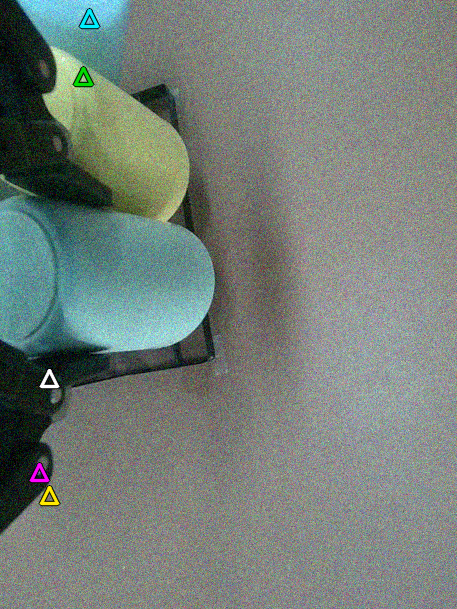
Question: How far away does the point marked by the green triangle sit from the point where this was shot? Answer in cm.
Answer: The point marked by the green triangle sits about 14.5 cm away.

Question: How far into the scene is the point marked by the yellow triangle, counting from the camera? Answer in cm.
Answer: It's roughly 32.7 cm from the lens.

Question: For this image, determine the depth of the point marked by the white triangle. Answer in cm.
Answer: I'd estimate 10.9 cm.

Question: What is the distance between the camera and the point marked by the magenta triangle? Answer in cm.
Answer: The camera is 10.2 cm from the point marked by the magenta triangle.

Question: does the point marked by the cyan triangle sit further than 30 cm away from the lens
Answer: nope

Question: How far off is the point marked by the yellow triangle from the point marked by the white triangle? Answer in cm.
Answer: About 28.4 cm apart.

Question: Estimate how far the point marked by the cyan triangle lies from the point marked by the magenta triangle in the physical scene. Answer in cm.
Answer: They're about 18.1 cm apart.

